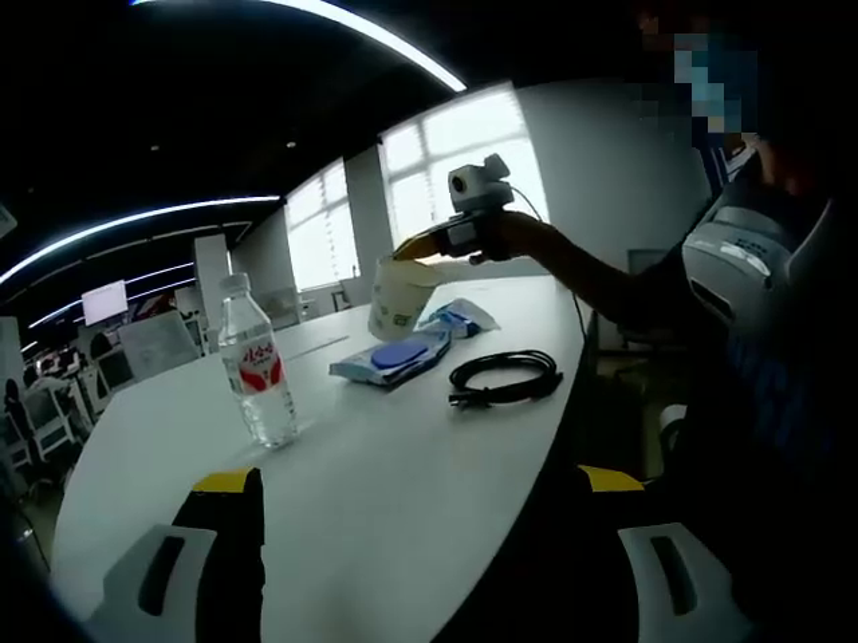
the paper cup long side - 8.6 cm
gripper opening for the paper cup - 5.9 cm
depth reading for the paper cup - 28.8 cm
